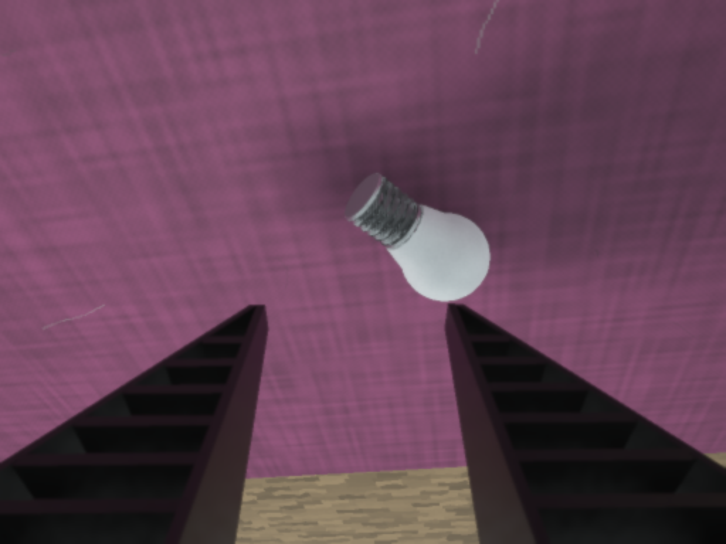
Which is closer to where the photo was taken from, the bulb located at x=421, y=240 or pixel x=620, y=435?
Pixel x=620, y=435
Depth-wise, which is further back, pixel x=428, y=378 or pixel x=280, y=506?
Pixel x=280, y=506
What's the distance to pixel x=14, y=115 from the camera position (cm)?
14.4 centimeters
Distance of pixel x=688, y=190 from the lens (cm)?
15.6 centimeters
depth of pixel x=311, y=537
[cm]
193.1 centimeters
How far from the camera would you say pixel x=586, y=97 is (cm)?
13.7 centimeters
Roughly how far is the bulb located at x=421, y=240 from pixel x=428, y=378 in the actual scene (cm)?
9.9 centimeters
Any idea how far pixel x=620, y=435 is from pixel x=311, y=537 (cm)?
213.8 centimeters
